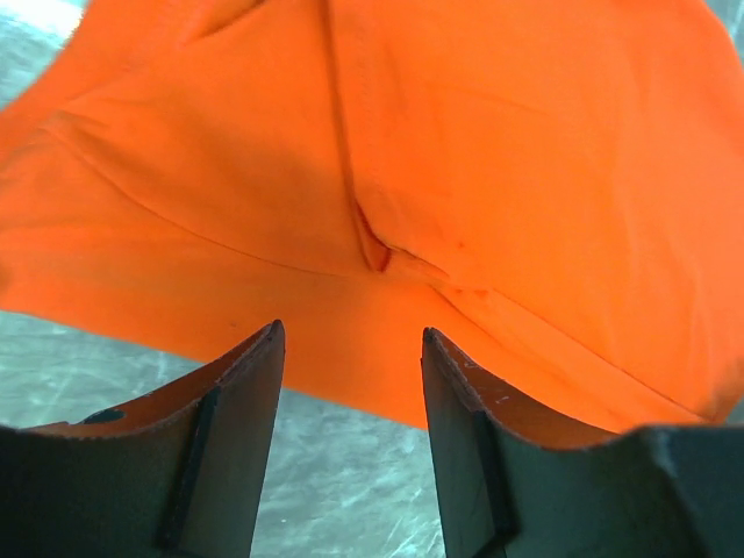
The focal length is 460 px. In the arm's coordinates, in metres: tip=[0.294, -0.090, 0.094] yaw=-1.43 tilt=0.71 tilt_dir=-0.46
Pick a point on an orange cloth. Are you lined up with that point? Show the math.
Orange cloth: pixel (509, 177)
Spot straight below the gripper: (285, 271)
Gap right in the picture ≈ 0.131 m
Gap up in the picture ≈ 0.041 m
Picture right, in the arm's axes = (cos(yaw), sin(yaw)) = (cos(-1.43), sin(-1.43)) = (0.140, -0.990)
Picture up, in the arm's axes = (-sin(yaw), cos(yaw)) = (0.990, 0.140)
Move = gap right × picture right + gap up × picture up = 0.131 × (0.140, -0.990) + 0.041 × (0.990, 0.140) = (0.059, -0.124) m
Target = tip + move = (0.294, -0.090) + (0.059, -0.124) = (0.353, -0.214) m
Distance to move = √(0.059² + (-0.124)²) = 0.137 m
Lined up (within 0.02 m)? 0.137 ≥ 0.02, so no
